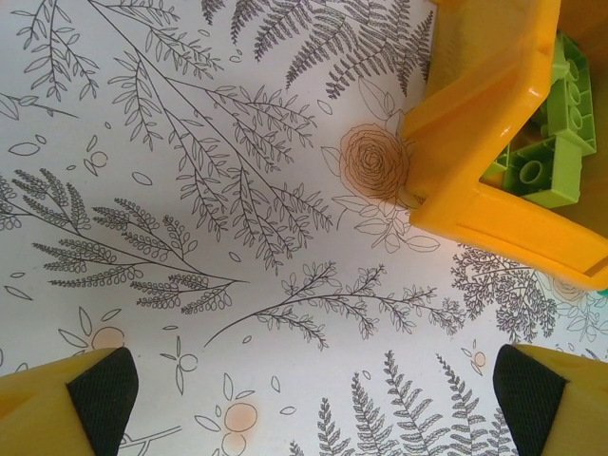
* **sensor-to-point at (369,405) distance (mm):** 166
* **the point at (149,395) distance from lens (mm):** 135
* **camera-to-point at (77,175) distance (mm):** 136
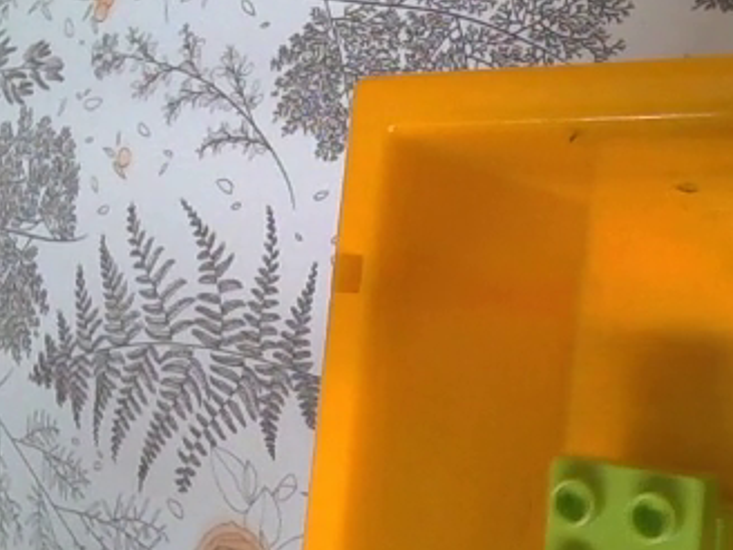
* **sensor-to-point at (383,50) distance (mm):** 258
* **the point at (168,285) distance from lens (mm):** 313
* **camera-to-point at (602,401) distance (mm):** 200
